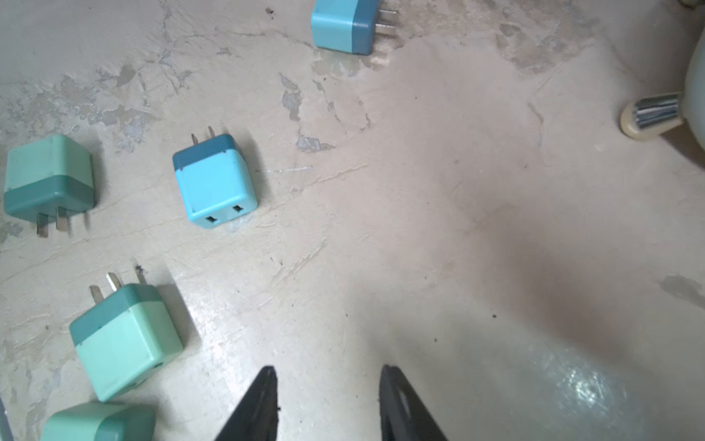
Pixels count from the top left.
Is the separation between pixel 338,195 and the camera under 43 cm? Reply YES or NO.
YES

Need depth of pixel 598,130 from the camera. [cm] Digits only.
21.6

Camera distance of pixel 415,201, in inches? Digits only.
7.8

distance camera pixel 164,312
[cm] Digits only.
16.6

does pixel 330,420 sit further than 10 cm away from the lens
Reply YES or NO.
YES

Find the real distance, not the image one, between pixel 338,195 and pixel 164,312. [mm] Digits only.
131

